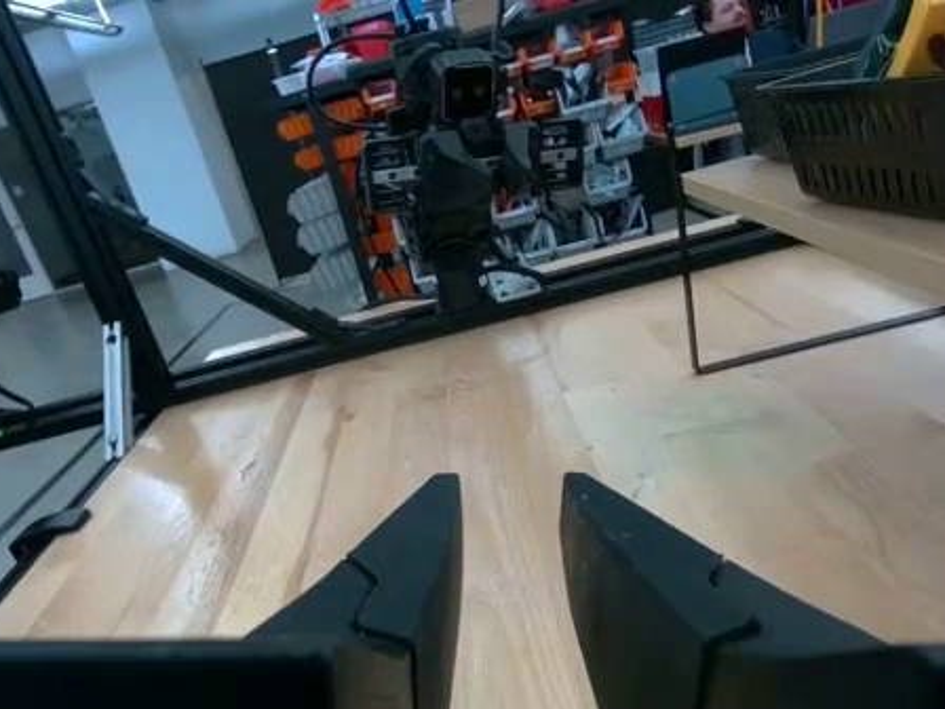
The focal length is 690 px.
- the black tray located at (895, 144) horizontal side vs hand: right
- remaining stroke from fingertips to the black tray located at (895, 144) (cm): 16.8
